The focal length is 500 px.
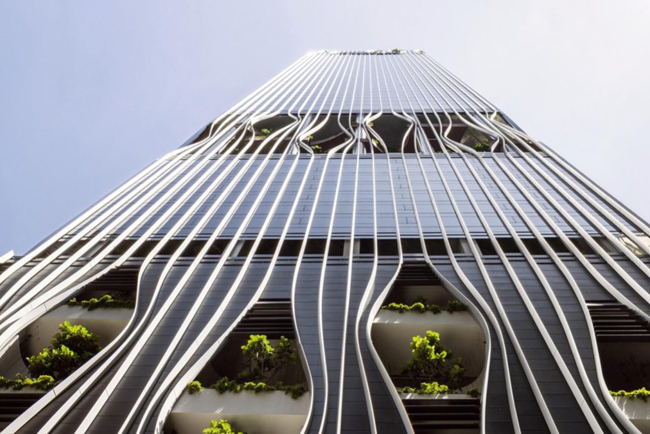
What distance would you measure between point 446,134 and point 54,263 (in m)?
36.5

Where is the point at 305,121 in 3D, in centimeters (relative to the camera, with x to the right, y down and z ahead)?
(-187, -990, 5352)

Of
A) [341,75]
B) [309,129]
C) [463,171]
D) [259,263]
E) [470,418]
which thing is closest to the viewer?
[470,418]

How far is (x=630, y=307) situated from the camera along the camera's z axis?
60.6ft

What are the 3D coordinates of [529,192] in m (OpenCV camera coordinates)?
(13.45, -1.62, 32.04)

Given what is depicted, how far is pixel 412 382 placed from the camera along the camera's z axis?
17.7 m

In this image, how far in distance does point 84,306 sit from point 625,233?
84.6 ft

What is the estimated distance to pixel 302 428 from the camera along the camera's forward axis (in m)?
13.8

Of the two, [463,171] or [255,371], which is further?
[463,171]

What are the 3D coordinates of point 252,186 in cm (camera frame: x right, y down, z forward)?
(-486, -205, 3558)

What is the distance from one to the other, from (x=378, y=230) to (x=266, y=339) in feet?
37.8

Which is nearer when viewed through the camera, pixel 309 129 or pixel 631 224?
pixel 631 224

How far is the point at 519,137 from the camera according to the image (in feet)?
150

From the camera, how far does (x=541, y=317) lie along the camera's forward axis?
59.6 ft

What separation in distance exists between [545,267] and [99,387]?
18397mm

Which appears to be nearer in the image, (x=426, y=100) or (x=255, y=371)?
(x=255, y=371)

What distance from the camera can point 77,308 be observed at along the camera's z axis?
68.9 ft

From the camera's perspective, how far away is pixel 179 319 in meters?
19.6

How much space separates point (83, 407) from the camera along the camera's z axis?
15239 mm

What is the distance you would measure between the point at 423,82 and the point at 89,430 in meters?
66.9

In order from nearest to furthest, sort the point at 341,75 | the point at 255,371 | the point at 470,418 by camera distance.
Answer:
the point at 470,418, the point at 255,371, the point at 341,75

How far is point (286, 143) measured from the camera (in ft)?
157

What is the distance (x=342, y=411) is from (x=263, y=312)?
277 inches
